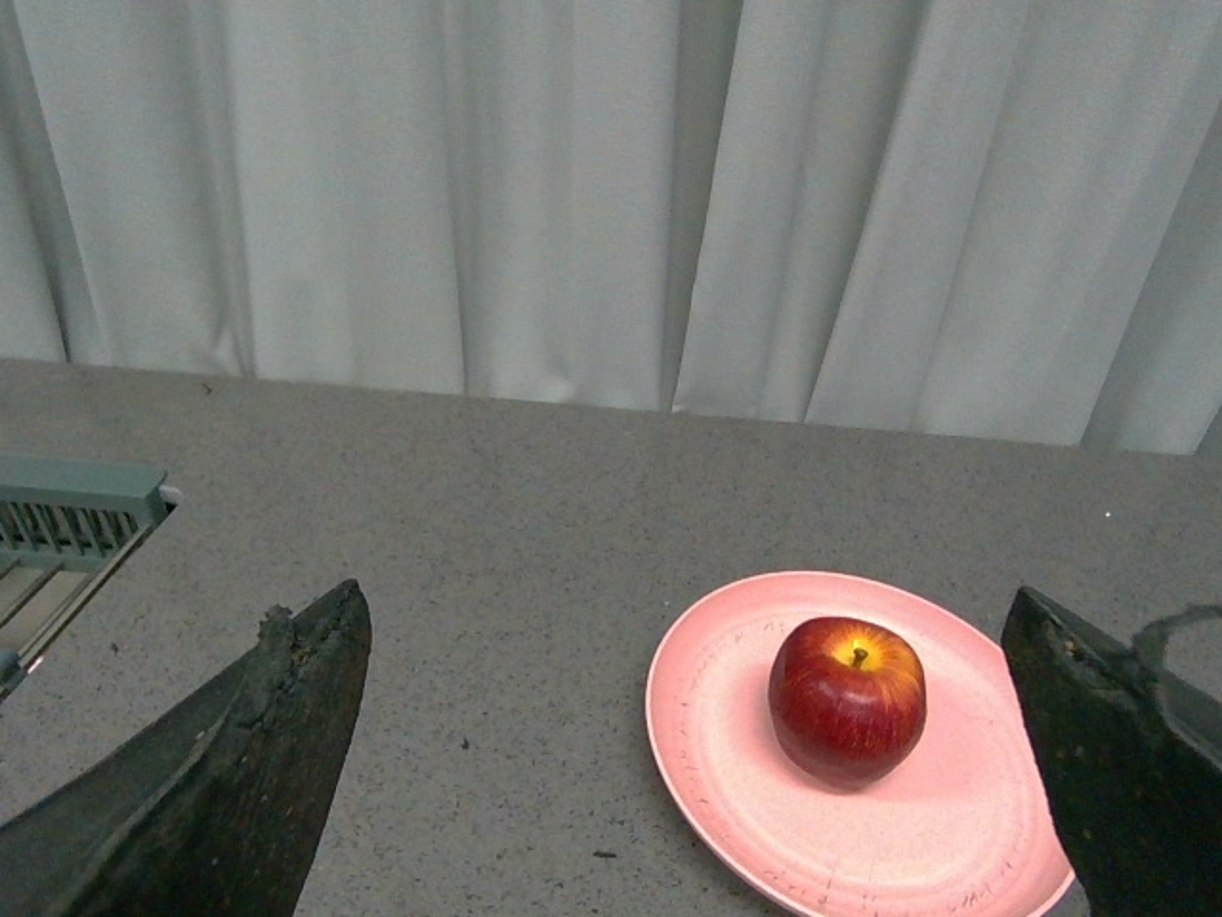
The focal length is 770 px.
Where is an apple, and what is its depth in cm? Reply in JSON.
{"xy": [848, 696], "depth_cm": 35.8}
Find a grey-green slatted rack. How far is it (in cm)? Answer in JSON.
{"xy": [69, 526], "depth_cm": 60.3}
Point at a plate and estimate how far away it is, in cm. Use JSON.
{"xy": [726, 746], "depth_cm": 40.7}
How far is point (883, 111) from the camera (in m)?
0.581
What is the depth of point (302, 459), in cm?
62.8
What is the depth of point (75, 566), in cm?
61.2
